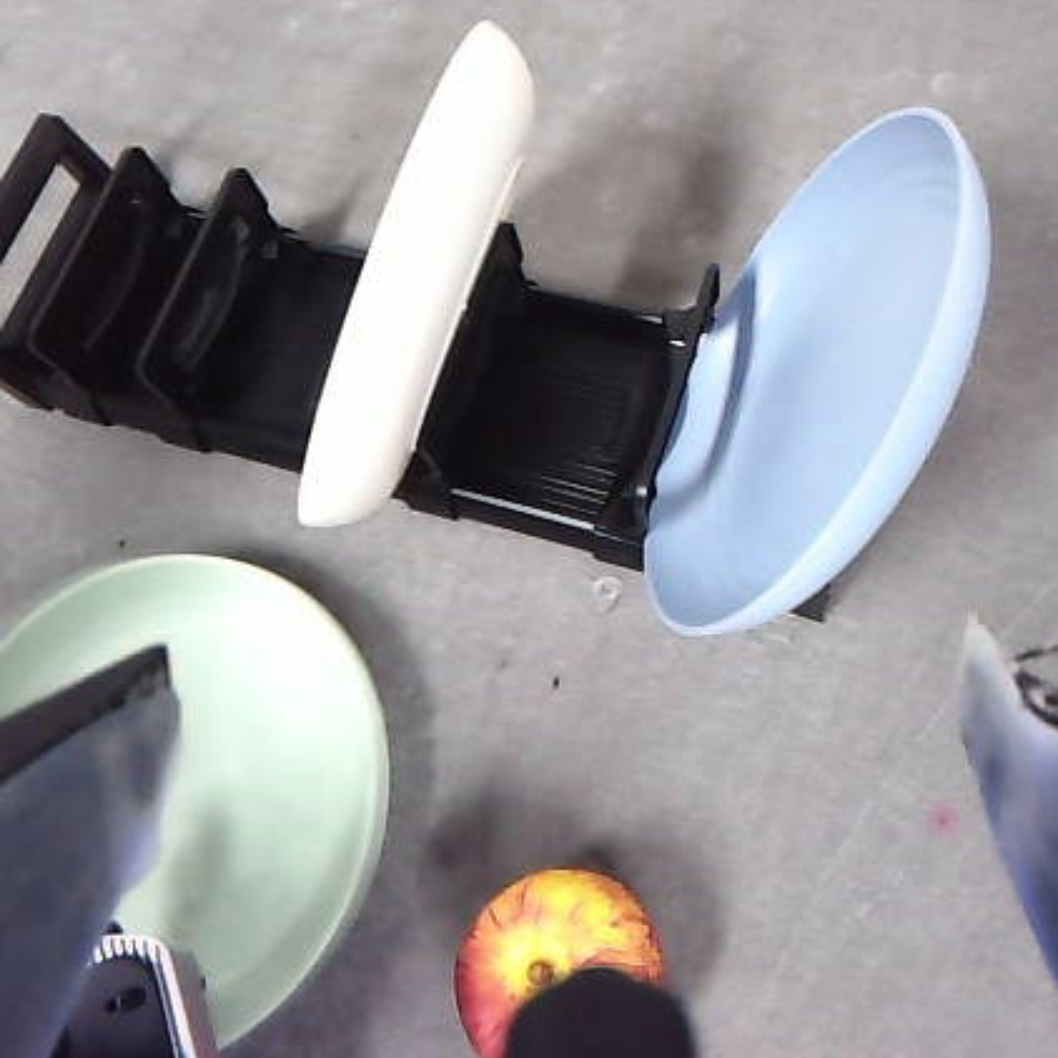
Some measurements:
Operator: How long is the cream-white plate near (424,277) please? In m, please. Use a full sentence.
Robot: The true length of the cream-white plate near (424,277), not its pixel size, is 0.177 m.
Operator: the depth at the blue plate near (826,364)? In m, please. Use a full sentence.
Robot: From the lens, the blue plate near (826,364) is about 0.430 m away.
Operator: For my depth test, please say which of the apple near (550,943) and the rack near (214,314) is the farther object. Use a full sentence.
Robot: Ranking the apple near (550,943) and the rack near (214,314) by depth, the farther comes out as the rack.
